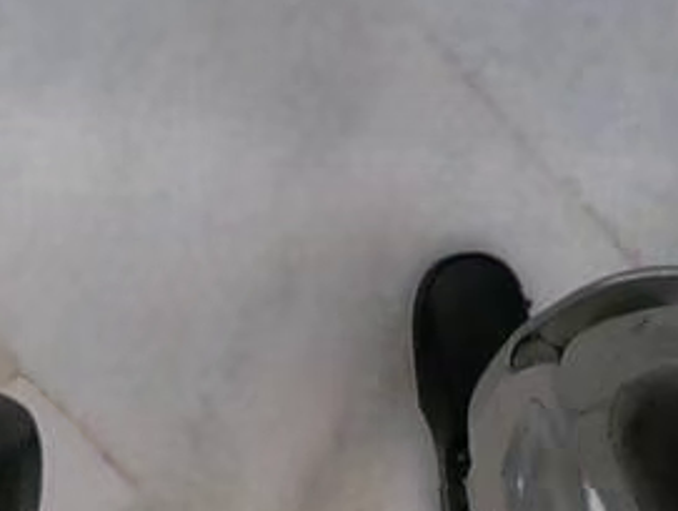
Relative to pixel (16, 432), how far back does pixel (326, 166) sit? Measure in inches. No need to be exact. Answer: 21 inches
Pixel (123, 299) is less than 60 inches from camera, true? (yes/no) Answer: Yes
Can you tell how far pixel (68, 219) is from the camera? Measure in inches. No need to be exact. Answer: 25 inches
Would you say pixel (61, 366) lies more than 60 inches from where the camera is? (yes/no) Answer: No
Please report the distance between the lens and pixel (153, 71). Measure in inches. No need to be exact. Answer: 24 inches
